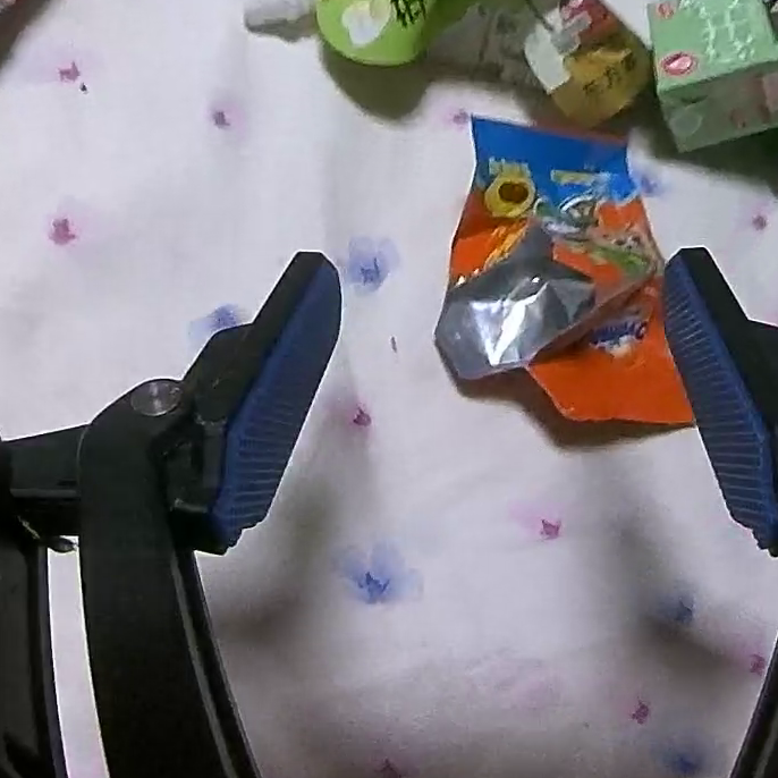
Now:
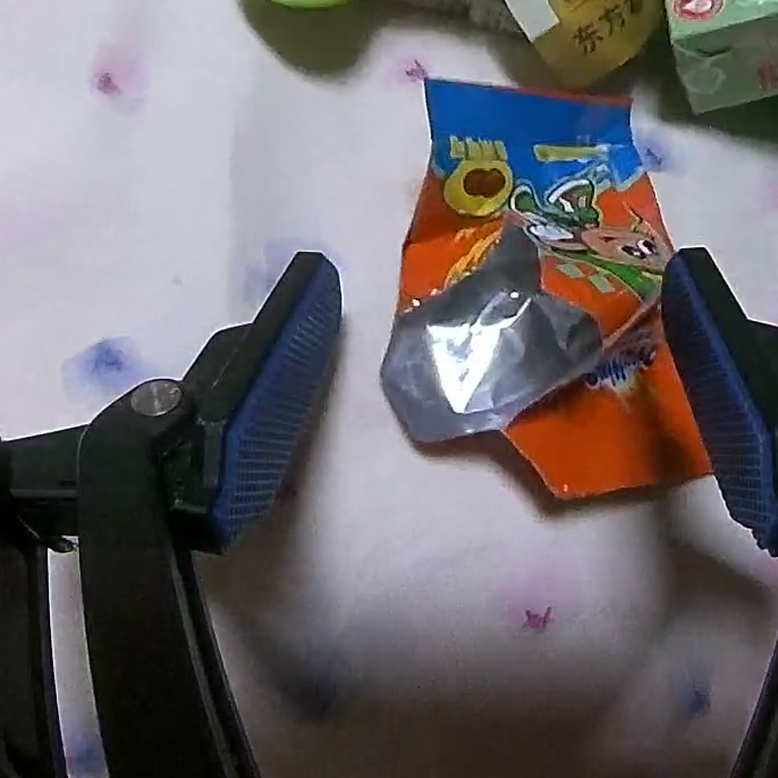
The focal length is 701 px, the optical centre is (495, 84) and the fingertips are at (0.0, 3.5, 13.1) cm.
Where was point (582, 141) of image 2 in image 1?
[588, 169]
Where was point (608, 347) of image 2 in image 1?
[604, 305]
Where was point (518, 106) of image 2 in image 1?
[540, 141]
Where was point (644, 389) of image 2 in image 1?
[637, 355]
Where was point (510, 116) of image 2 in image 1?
[534, 148]
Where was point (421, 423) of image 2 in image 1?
[464, 366]
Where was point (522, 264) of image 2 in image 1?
[541, 258]
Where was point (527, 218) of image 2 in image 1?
[545, 219]
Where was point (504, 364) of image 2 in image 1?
[527, 329]
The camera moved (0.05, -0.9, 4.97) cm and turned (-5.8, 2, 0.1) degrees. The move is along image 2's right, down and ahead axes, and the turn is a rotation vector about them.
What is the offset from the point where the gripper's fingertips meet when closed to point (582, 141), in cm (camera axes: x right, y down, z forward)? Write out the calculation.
Match in image 1: (588, 169)
Lens distortion: small
Corrected for the turn = (588, 169) rotated by (5.8, -2, -0.1) degrees = (563, 97)
Disparity in y = 97 - 141 = -44 px
Pixels from centre = 97 - 84 = 13 px
Depth = (focal length · move down - pixels from centre · move ahead) / disparity = (701 · (-0.9) - 13 · 4.97) / (-44) = (-630.9 - 64.61) / (-44) = -695.51 / (-44) = 15.8 cm
Right of the camera = (x - centre x) · depth / focal length = (582 - 495) · 15.8 / 701 = 2.0 cm
Down from the camera = (y - centre y) · depth / focal length = (141 - 84) · 15.8 / 701 = 1.3 cm
Offset = (right, down, depth) - fingertips = (2.0, 1.3, 15.8) - (0.0, 3.5, 13.1) = (2.0, -2.2, 2.7) cm
Would the fingertips close on that exact spot? no
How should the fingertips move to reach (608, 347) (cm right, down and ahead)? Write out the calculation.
Match in image 1: (604, 305)
Lens distortion: noticeable, but triangulation still works here
Corrected for the turn = (604, 305) rotated by (5.8, -2, -0.1) degrees = (577, 228)
Disparity in y = 228 - 347 = -119 px
Pixels from centre = 228 - 84 = 144 px
Depth = (focal length · move down - pixels from centre · move ahead) / disparity = (701 · (-0.9) - 144 · 4.97) / (-119) = (-630.9 - 715.68) / (-119) = -1346.58 / (-119) = 11.3 cm
Right of the camera ≈ 1.9 cm
Down from the camera ≈ 4.5 cm
Offset = (right, down, depth) - fingertips = (1.9, 4.5, 11.3) - (0.0, 3.5, 13.1) = (1.9, 1.0, -1.8) cm
Would the fingertips close on that exact spot? yes
